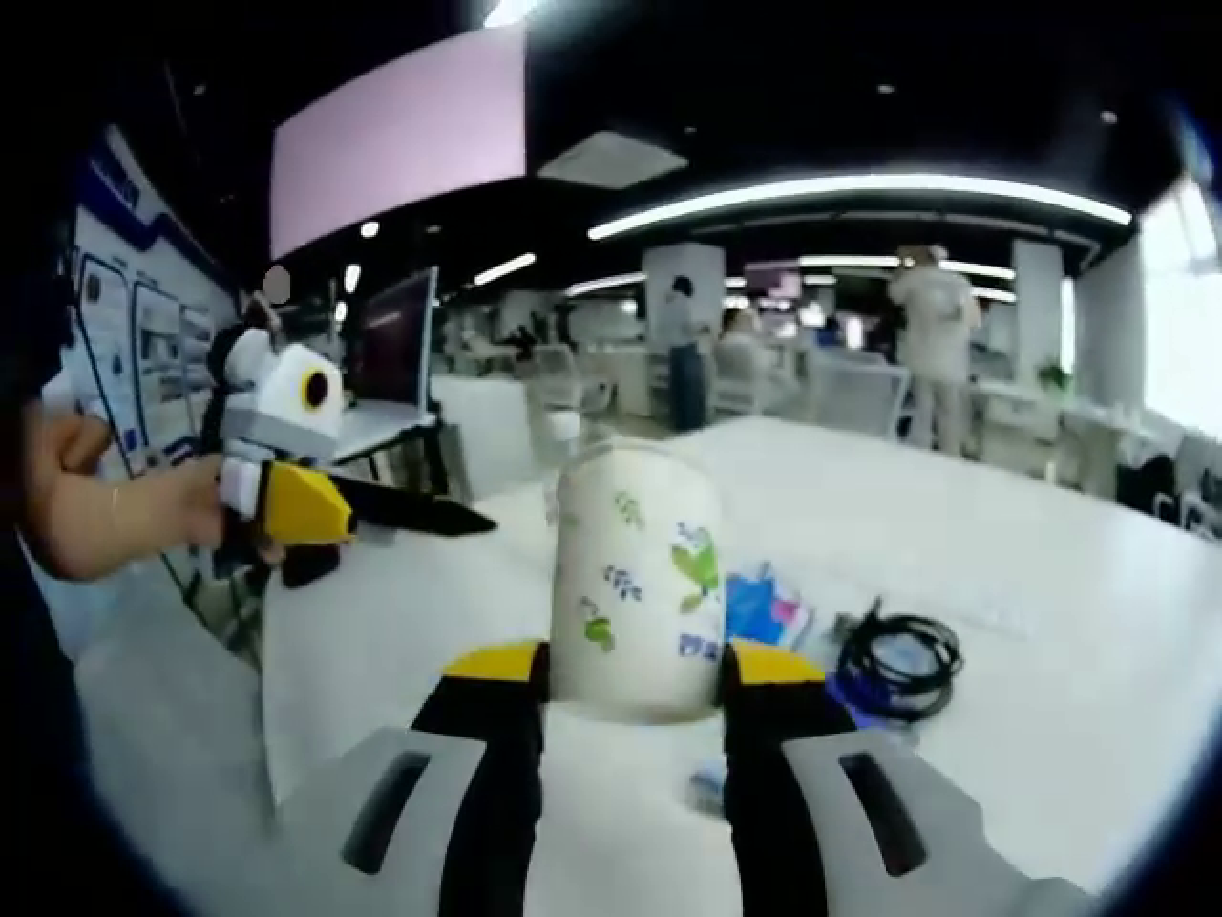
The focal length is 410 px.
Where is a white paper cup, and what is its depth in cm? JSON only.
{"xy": [638, 597], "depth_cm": 9.9}
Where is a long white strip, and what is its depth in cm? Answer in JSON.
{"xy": [919, 182], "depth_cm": 226.1}
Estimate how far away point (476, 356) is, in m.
5.056
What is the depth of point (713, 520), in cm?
12.3
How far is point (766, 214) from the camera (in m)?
4.400
